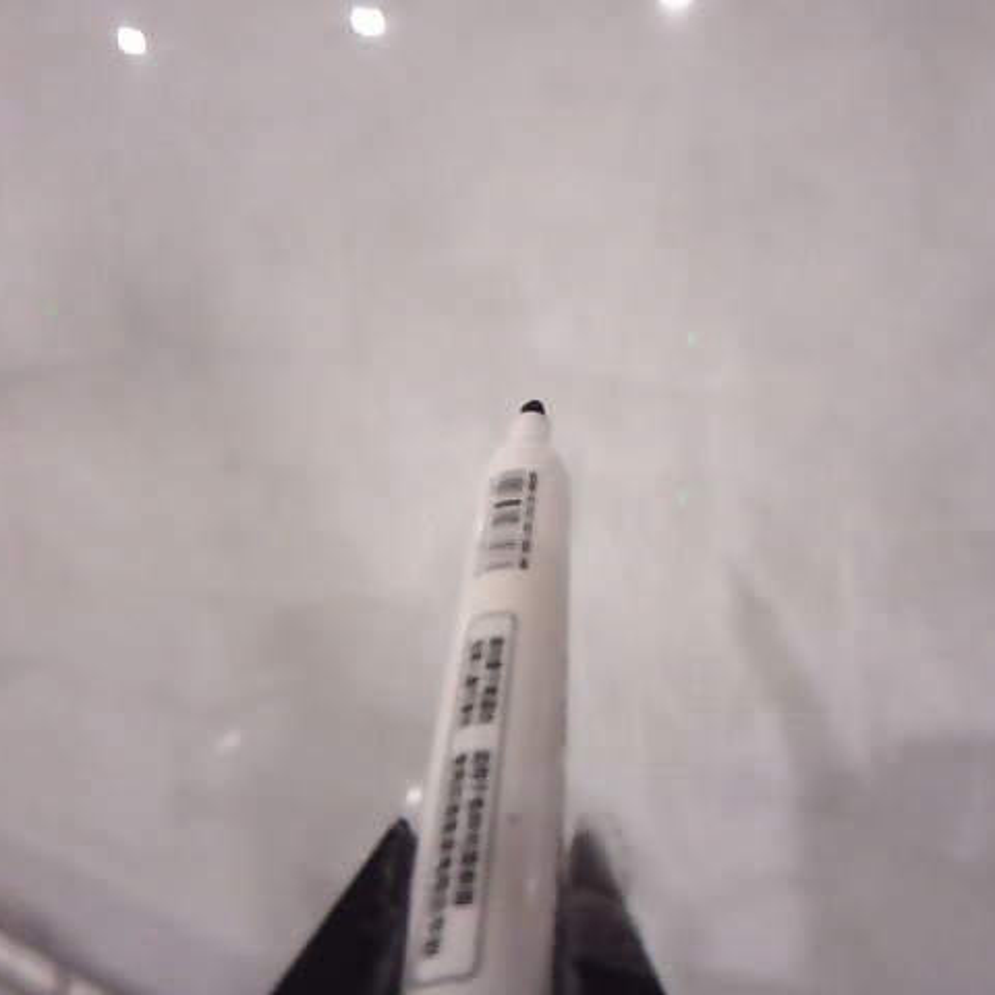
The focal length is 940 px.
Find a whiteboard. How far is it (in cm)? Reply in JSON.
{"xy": [826, 314], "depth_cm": 26.1}
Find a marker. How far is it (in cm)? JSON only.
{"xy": [510, 664], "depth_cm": 11.4}
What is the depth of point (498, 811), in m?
0.096
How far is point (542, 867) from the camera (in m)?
0.093
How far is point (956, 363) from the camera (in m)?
0.248
